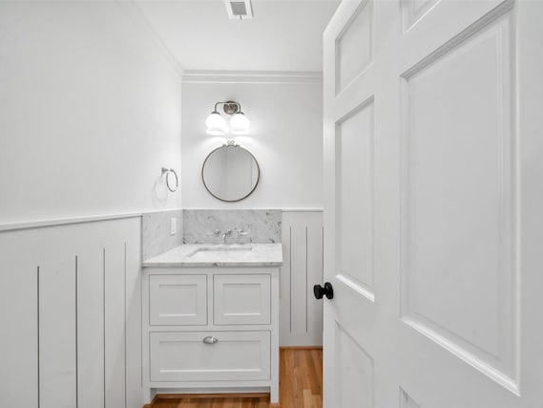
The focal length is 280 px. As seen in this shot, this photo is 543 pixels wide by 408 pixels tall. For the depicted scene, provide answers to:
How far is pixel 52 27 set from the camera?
3.57ft

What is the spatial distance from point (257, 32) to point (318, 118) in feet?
2.92

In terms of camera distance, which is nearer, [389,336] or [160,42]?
[389,336]

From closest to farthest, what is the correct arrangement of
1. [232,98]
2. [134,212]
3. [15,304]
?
[15,304] < [134,212] < [232,98]

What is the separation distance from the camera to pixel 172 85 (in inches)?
90.2

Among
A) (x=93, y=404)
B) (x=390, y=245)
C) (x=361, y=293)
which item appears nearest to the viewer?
(x=390, y=245)

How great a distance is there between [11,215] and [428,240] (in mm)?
1185

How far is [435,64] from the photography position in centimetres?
51

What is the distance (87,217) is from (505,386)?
142cm

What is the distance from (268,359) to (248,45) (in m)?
2.14

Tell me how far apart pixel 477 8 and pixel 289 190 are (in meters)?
2.12

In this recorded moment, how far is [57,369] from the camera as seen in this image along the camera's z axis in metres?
1.10

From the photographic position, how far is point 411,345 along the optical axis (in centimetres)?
57

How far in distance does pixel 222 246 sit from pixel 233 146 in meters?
0.87

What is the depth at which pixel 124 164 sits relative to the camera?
1573mm

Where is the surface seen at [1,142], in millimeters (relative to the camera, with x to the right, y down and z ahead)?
(-819, -185, 894)

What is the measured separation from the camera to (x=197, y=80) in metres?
2.49

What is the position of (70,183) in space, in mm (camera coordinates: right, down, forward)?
(-802, -80, 1165)

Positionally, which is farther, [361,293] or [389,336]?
[361,293]

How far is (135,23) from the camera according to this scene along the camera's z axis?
169 centimetres

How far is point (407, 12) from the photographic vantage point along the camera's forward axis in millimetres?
592

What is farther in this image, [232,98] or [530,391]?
[232,98]

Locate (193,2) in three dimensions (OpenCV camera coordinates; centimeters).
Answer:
(-44, -114, 163)
